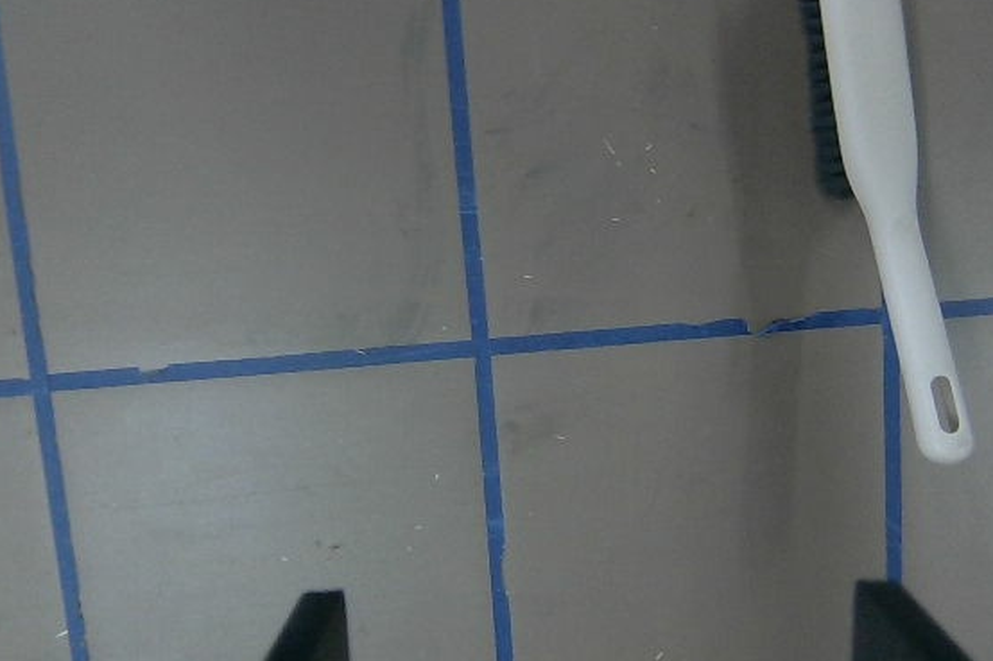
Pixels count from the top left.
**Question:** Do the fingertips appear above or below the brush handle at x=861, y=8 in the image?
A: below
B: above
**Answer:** A

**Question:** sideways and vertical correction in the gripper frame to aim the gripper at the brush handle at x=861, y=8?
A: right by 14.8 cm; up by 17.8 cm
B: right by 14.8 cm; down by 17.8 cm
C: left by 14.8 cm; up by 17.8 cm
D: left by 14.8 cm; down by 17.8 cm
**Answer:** A

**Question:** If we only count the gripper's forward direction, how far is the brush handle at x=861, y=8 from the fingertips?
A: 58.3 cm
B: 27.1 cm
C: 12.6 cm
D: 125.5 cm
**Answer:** B

